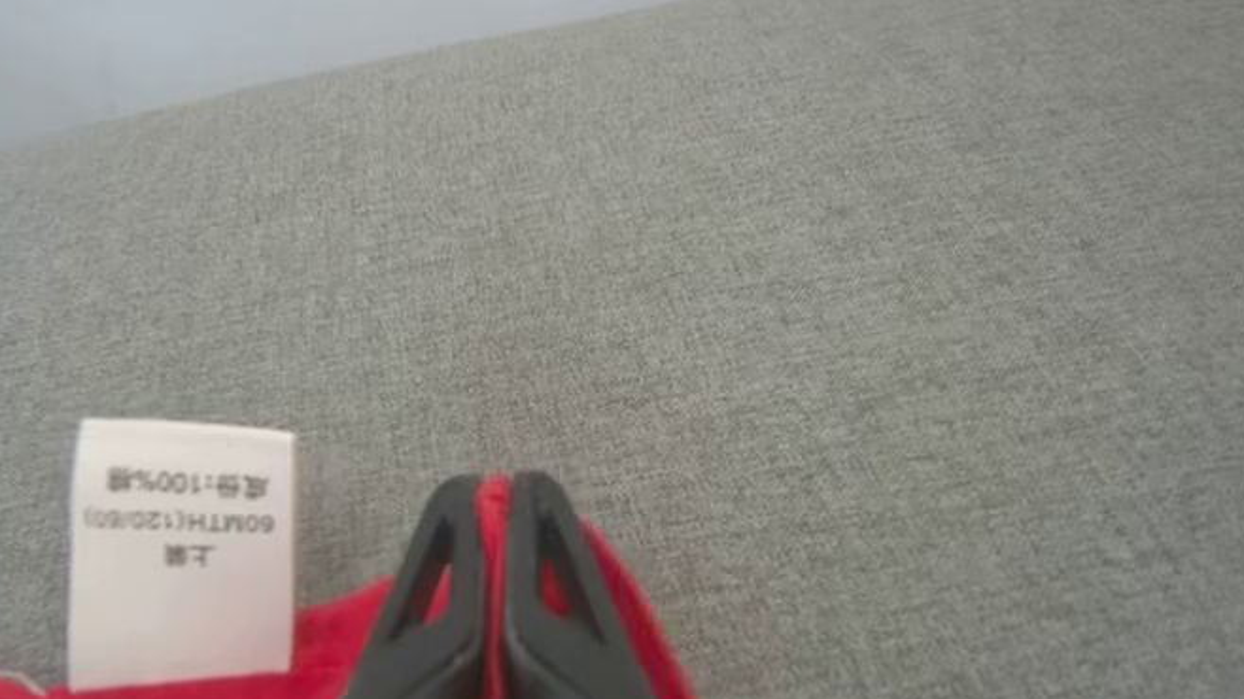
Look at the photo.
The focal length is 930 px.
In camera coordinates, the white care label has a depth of one hundred two millimetres.
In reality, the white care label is twenty-three millimetres wide.
